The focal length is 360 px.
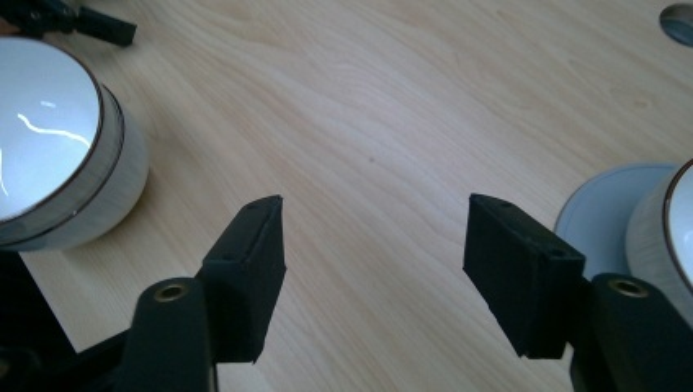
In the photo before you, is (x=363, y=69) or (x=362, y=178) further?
(x=363, y=69)

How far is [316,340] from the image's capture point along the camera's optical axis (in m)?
0.229

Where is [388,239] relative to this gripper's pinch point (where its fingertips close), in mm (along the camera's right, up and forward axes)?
(21, -24, 137)

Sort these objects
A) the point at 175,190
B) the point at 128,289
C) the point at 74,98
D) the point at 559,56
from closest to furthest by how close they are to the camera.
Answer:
the point at 74,98 → the point at 128,289 → the point at 175,190 → the point at 559,56

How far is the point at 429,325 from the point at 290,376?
3.69 inches

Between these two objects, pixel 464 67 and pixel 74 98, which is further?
pixel 464 67

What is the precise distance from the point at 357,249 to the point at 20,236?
194mm

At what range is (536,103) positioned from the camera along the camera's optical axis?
0.925ft

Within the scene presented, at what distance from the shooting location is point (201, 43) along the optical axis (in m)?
0.322

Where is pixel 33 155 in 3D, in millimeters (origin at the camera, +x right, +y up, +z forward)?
(-166, 21, 188)

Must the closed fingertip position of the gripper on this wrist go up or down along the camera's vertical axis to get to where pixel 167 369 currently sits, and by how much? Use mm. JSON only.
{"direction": "down", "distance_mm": 18}

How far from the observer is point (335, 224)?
10.05 inches

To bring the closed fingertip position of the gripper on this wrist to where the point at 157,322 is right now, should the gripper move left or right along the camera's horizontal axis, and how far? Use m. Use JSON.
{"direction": "left", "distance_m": 0.040}

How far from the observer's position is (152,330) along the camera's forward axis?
5.6 centimetres

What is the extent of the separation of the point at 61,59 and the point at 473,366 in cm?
30.6

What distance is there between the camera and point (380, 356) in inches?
8.81

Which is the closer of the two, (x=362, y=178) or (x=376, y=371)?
(x=376, y=371)

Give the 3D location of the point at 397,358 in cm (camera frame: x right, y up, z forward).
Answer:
(3.3, -10.3, 22.3)

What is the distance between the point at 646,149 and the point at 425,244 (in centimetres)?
18.3

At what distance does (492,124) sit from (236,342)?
0.856 feet

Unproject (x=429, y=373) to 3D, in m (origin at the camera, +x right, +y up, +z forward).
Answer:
(0.052, -0.110, 0.219)

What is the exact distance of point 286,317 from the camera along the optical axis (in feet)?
0.769

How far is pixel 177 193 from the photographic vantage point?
0.270 meters

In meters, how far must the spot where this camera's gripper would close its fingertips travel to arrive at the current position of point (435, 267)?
0.146

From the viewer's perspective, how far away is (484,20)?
31.3 cm

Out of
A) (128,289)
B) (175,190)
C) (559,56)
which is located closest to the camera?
(128,289)

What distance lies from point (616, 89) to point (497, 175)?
12.8 cm
